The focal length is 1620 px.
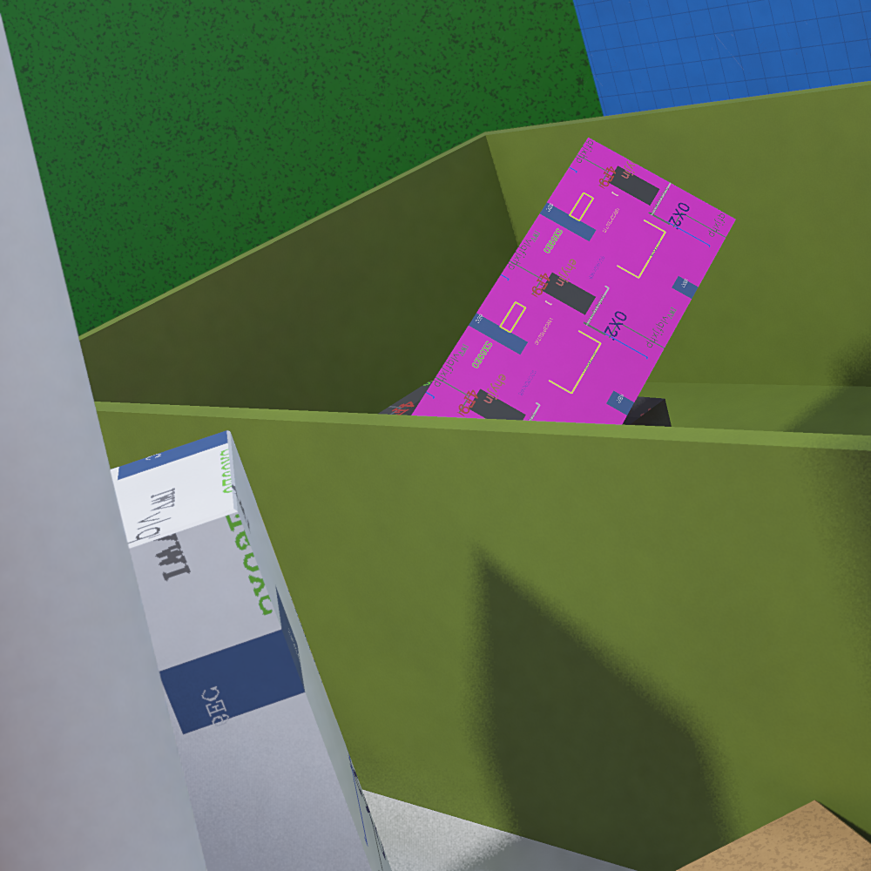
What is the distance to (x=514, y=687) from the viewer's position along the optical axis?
0.565m

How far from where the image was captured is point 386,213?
37.41 inches

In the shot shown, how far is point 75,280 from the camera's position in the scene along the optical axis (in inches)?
174.74

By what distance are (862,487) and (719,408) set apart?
511 millimetres

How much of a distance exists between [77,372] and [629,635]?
26.4 cm

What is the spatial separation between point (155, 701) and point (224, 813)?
6.28 inches

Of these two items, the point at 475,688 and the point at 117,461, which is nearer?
the point at 475,688

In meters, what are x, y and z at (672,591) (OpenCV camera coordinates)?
(0.072, 0.047, 0.489)

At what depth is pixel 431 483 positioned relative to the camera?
54.5cm

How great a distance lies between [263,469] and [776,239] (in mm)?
397

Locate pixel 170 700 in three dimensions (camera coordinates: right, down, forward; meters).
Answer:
(-0.072, 0.072, 0.441)

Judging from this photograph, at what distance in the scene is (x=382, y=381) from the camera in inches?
37.54

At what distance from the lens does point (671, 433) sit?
0.466 meters

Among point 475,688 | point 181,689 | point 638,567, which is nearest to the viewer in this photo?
point 181,689

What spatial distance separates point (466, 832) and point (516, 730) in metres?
0.064

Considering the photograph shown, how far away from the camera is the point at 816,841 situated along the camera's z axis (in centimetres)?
46.7

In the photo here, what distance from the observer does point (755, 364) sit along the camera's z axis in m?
0.942

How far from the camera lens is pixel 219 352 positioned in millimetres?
870

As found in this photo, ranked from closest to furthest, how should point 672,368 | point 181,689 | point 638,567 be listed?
point 181,689
point 638,567
point 672,368

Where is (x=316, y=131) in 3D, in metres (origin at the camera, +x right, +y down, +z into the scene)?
(-0.301, -0.770, 4.105)

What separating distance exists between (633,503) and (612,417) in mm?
172

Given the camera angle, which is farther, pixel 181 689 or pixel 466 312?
pixel 466 312

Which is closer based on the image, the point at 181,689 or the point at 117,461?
the point at 181,689
